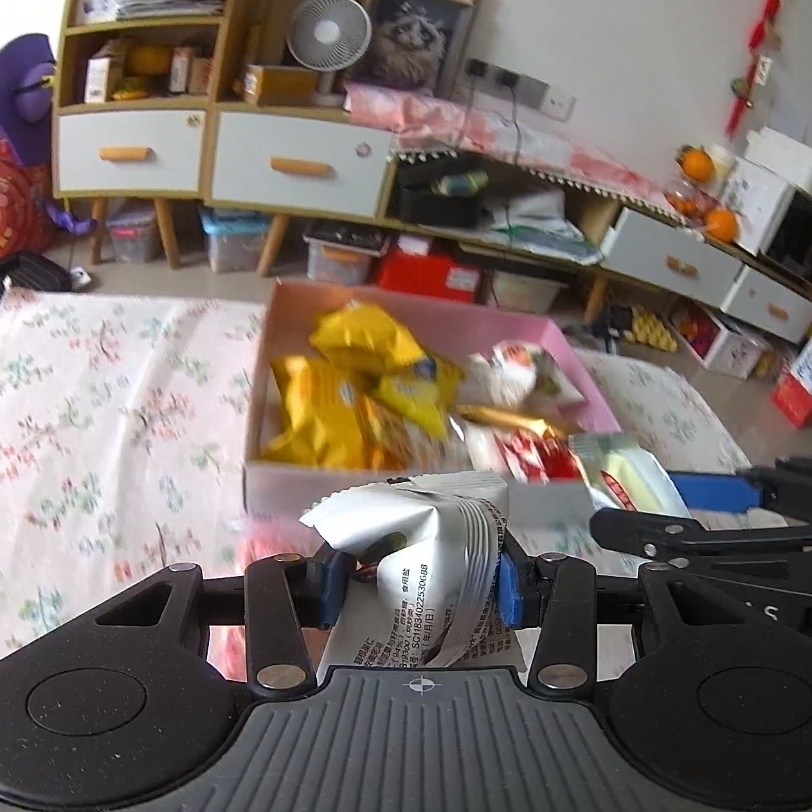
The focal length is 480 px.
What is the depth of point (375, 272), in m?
1.14
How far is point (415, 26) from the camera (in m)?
0.87
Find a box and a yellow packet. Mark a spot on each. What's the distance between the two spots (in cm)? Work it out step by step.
Box: pixel (724, 349), depth ~ 133.8 cm
Yellow packet: pixel (357, 337), depth ~ 30.1 cm
Difference in the image plane ~ 103.8 cm
Depth difference = 133.8 - 30.1 = 103.7 cm
Distance = sqrt(difference in the image plane**2 + depth difference**2) = sqrt(103.8**2 + 103.7**2) = 146.7 cm
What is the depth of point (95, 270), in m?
0.92
